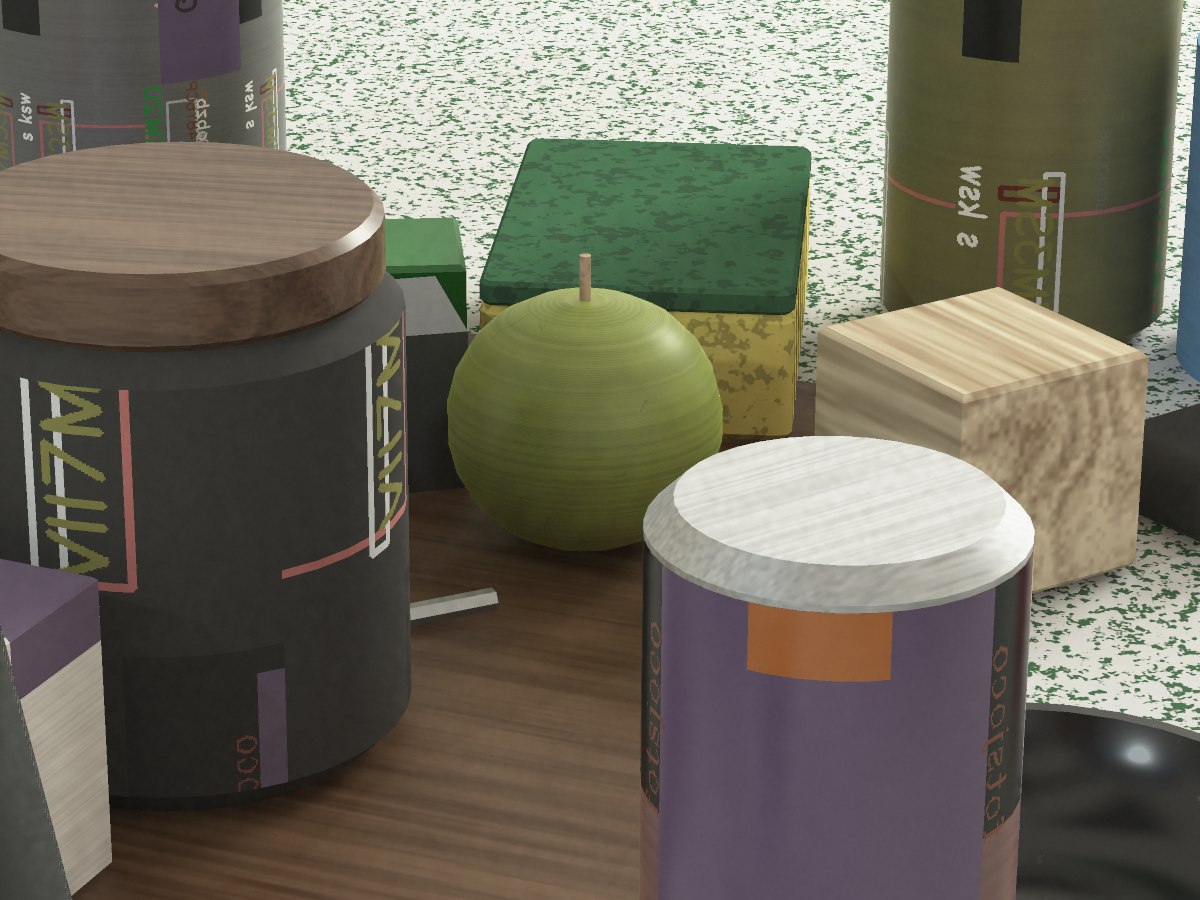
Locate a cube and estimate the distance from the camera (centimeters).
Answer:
[1004, 413], 76.7 centimeters

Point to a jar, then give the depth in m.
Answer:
(213,454), 0.665 m

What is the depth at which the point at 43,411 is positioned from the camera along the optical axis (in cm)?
66.4

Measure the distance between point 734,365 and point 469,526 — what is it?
0.267ft

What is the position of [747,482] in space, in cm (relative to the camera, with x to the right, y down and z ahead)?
(2.0, 0.4, 50.4)

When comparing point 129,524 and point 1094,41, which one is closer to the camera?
point 129,524

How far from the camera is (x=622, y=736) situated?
2.385 ft

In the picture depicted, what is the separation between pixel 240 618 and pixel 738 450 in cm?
18.7

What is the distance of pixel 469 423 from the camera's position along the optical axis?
2.594ft

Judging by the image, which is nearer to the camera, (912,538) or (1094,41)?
(912,538)

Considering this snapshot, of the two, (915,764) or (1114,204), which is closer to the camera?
(915,764)

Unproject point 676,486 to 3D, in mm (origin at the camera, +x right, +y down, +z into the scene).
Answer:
(10, 5, 503)

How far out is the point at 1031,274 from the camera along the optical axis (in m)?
0.910

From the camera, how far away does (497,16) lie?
122.1cm

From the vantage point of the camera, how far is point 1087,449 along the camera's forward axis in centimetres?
78.4

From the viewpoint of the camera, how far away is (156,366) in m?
0.660

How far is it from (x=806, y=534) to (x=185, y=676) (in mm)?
220

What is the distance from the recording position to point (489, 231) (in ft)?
3.336

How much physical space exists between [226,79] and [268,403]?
11.07 inches
